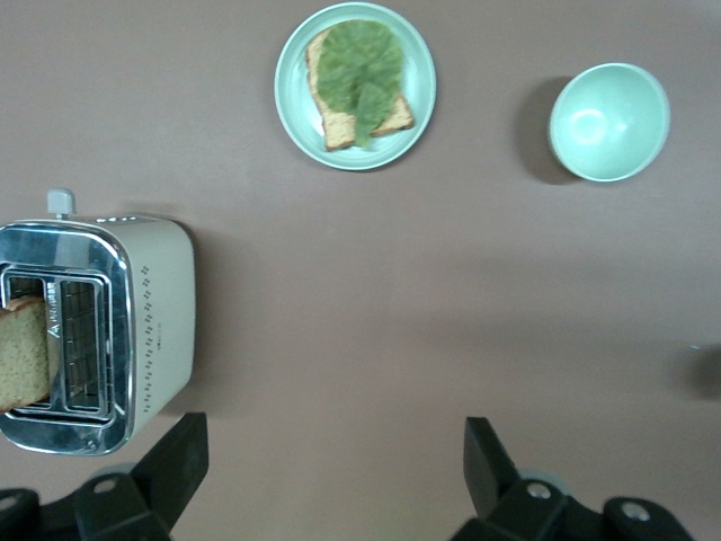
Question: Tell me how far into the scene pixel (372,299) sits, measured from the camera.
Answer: about 61.1cm

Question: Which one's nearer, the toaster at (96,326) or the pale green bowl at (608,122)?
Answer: the toaster

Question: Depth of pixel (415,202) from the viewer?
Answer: about 58.6cm

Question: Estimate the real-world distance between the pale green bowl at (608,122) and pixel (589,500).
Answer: about 54.6cm

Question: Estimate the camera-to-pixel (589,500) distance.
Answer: about 65.3cm

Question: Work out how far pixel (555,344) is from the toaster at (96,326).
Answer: about 57.4cm

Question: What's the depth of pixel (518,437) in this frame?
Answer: about 63.9cm

